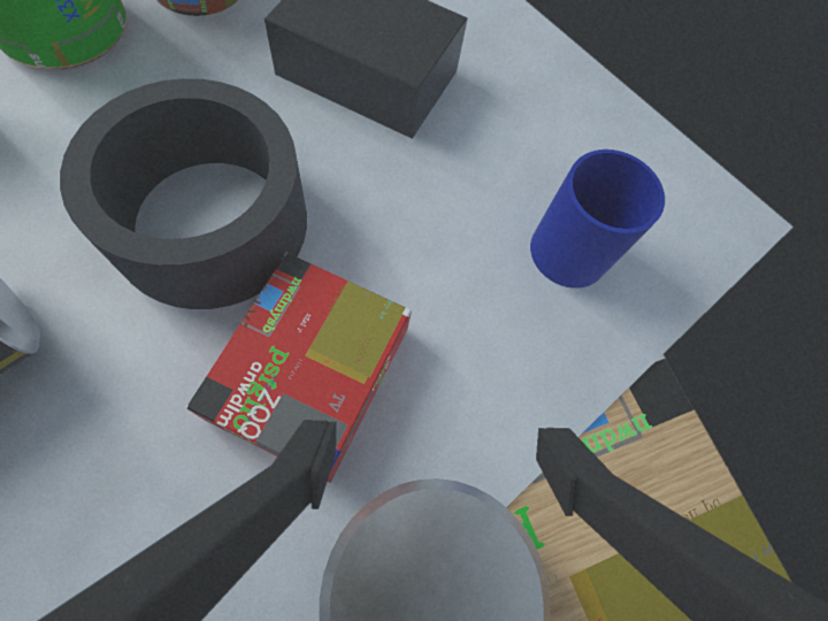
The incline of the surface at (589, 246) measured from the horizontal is 90 degrees.
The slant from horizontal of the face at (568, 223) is 90 degrees.
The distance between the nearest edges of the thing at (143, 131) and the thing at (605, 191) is 12.2 cm.
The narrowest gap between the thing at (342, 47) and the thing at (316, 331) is 11.0 cm.
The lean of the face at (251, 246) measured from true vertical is 1 degree.
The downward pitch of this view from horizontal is 67 degrees.
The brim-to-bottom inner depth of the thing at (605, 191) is 5.4 cm.
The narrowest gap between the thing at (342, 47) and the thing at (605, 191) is 9.0 cm.
